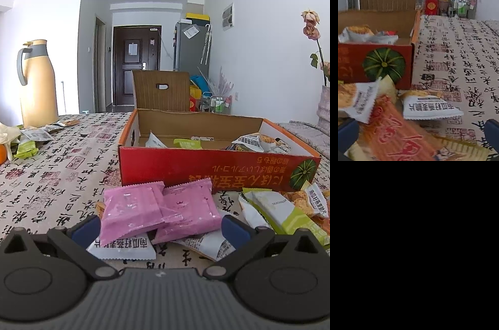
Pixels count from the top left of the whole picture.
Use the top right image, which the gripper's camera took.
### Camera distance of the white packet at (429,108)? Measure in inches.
7.8 inches.

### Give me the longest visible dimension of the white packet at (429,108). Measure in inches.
2.2 inches.

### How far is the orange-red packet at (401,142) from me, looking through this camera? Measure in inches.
6.7 inches.

